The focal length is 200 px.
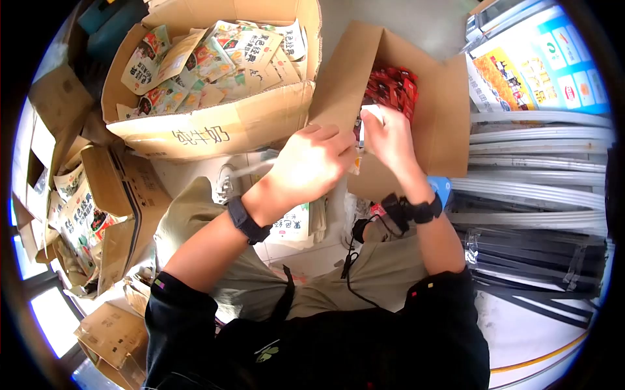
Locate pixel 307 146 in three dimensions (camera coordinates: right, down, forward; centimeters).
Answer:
(-1.0, -5.4, 22.3)

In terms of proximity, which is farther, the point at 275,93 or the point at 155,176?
the point at 155,176

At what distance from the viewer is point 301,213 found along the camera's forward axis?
0.728 metres

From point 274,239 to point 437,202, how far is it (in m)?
0.619

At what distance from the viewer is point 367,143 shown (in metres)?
0.296

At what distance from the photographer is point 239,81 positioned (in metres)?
0.514

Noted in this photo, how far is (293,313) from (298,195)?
319 millimetres

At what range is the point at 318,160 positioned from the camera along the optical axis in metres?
0.219

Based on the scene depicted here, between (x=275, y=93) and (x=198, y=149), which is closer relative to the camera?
(x=275, y=93)

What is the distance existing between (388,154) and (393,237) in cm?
23.7

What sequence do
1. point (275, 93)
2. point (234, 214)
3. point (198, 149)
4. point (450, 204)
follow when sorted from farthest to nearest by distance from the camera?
point (450, 204) → point (198, 149) → point (275, 93) → point (234, 214)

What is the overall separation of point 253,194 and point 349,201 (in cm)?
61.0

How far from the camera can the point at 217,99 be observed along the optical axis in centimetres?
50.6

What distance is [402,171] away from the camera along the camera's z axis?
0.885 feet

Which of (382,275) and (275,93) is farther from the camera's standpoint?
(382,275)

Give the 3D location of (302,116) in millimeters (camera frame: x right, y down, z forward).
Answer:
(-36, -197, 486)

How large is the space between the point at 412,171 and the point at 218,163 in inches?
29.04

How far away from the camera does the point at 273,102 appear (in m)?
0.373

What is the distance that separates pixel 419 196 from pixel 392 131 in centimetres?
10.4

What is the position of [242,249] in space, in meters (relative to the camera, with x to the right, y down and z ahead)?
(-0.093, 0.071, 0.235)

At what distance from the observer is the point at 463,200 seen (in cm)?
92.9

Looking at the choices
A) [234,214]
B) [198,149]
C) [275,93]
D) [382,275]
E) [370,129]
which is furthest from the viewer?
[198,149]

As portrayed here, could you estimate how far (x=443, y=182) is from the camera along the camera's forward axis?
0.768m
